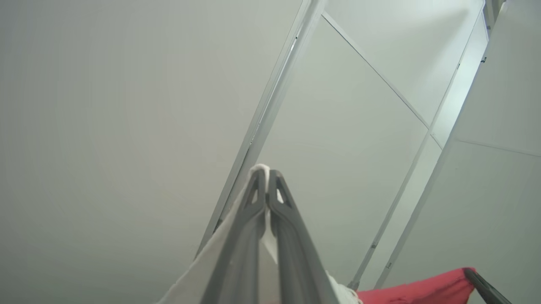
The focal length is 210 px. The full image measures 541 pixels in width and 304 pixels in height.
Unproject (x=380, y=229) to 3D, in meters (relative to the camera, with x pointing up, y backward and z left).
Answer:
(-0.408, -1.228, -0.652)

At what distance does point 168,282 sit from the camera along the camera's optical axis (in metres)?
0.63

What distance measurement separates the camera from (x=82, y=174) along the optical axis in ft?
1.46

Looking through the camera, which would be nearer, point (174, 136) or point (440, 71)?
point (174, 136)

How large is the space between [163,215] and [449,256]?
1.22 metres

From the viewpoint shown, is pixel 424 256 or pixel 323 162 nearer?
pixel 323 162

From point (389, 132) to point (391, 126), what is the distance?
30mm

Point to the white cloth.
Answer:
[198,274]

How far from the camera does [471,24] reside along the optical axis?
1.06 m

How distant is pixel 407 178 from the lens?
1211 millimetres

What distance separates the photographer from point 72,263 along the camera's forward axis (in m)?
0.48

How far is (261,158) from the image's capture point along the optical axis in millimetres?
678

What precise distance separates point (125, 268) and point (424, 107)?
142.4 centimetres

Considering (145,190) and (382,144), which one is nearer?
(145,190)

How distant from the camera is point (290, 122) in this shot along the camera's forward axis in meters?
0.69

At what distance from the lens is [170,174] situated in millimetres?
546

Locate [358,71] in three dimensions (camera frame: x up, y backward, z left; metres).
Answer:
(0.339, -0.783, -0.333)

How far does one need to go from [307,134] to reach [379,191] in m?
0.63
